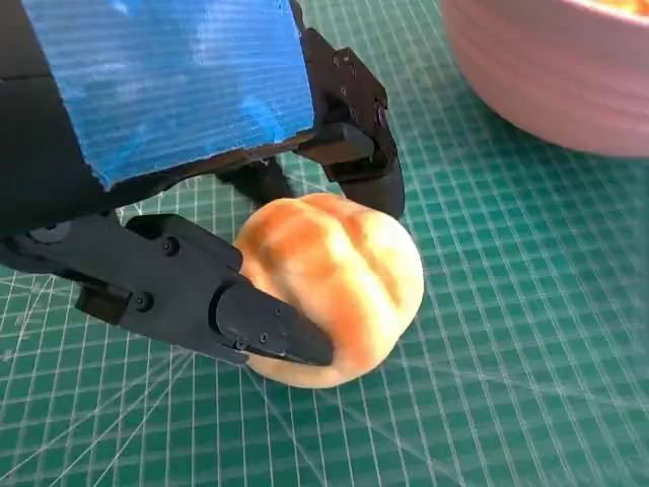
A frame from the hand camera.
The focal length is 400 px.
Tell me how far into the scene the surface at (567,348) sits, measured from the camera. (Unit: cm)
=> Around 16.2 cm.
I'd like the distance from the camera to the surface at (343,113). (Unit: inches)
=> Around 4.2 in.
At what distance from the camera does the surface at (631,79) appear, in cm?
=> Around 13.6 cm.
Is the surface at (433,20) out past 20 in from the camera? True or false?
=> False.
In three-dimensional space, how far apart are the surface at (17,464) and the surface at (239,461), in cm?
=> Around 8.3 cm.
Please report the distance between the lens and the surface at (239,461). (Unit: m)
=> Around 0.146 m.
